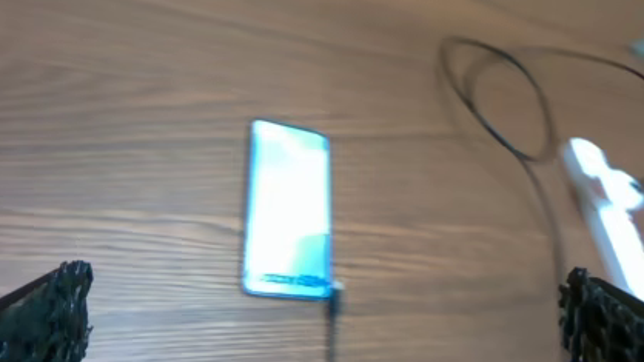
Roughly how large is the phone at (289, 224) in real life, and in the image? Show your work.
Physical size ≈ 15.5 cm
Endpoints: (286, 295), (295, 126)
Apparent size = √((295 - 286)² + (295 - 126)²) = 169 px
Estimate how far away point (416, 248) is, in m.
0.50
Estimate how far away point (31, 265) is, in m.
0.33
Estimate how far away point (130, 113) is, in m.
0.42
